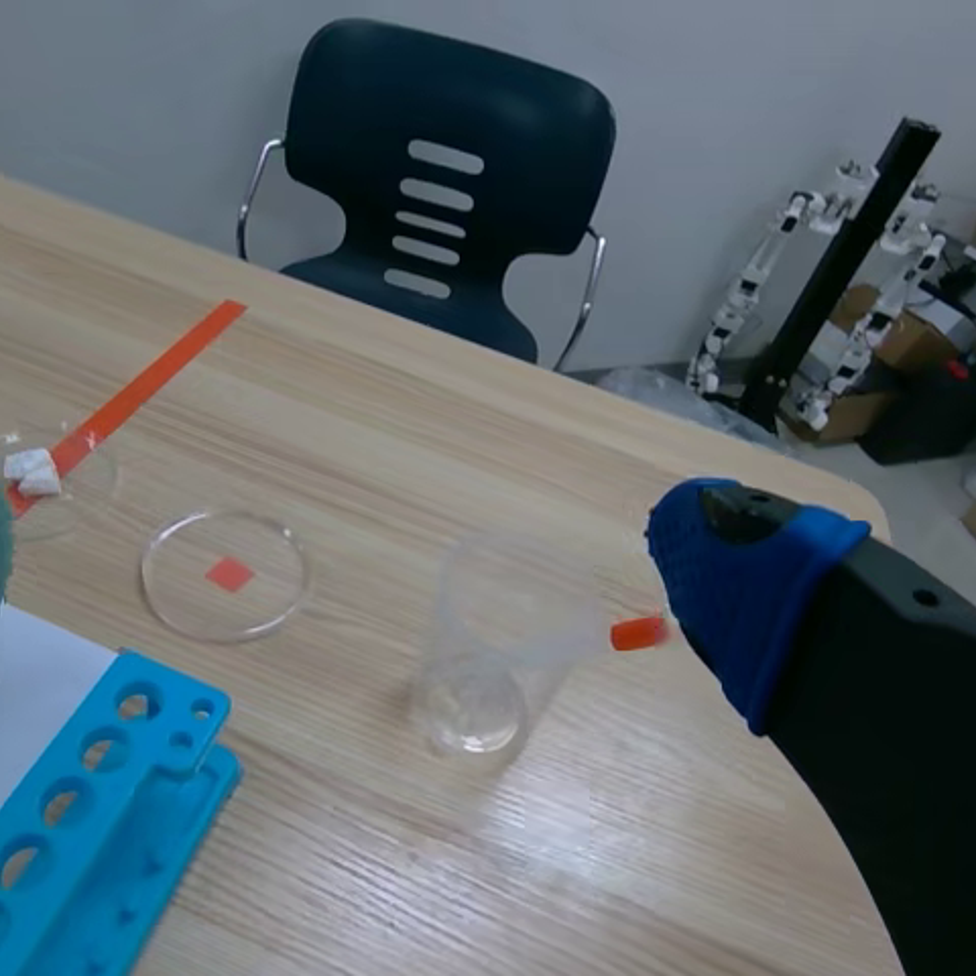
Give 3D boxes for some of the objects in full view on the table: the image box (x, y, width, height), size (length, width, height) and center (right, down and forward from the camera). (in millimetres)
1. clear plastic cup: [413, 535, 193, 221], [71, 68, 92], [2, 81, 384] mm

